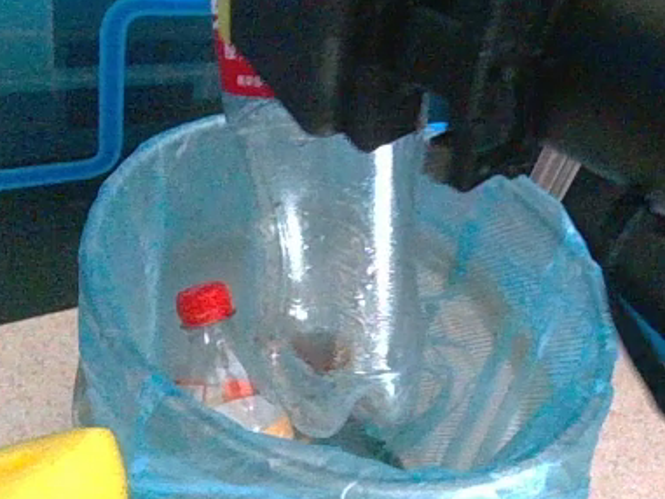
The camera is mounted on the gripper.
> What's the straight-line gap from fingertip to the smaller bottle @ (210, 339)?
13.7 inches
